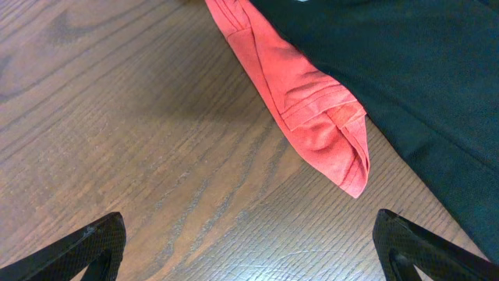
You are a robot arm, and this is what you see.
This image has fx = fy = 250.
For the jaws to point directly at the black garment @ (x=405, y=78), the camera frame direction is up.
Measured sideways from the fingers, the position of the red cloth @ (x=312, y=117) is 0.054 m right.
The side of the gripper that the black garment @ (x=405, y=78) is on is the right.
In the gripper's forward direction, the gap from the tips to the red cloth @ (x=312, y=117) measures 0.132 m.
